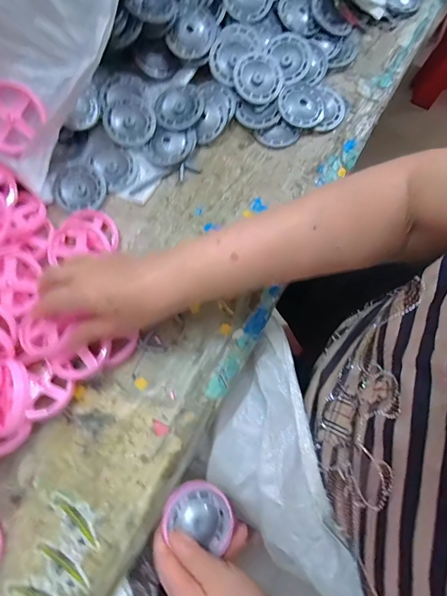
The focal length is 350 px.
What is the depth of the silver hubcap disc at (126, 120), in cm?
40.5
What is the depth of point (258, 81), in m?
0.403
